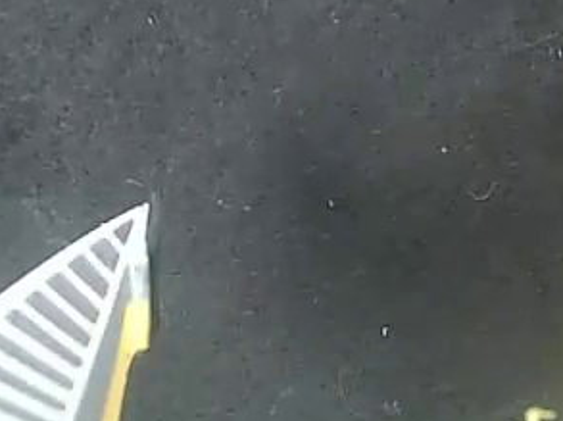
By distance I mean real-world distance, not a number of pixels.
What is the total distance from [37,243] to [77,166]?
0.017 metres

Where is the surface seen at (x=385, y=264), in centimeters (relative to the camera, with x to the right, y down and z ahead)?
(2.0, 1.0, 17.4)

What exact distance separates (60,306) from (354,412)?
0.285ft

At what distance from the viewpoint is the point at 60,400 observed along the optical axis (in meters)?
0.097

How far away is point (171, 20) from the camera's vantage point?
0.524ft

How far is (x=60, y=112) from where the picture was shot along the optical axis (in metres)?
0.163

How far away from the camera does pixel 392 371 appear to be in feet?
0.588

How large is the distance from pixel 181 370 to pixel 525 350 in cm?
6.8

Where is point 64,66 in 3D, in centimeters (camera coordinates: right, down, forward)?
(-4.1, -2.7, 16.1)

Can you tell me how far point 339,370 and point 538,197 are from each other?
0.170 ft

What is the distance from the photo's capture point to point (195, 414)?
0.588 ft

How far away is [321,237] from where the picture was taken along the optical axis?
17.2 cm

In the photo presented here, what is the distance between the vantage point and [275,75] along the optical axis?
0.163 m

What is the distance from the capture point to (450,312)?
0.177 meters

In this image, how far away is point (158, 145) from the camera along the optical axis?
166 millimetres

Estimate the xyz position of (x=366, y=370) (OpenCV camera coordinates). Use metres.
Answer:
(0.017, 0.031, 0.179)

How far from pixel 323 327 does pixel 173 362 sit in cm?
3.0

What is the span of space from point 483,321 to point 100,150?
0.082 m
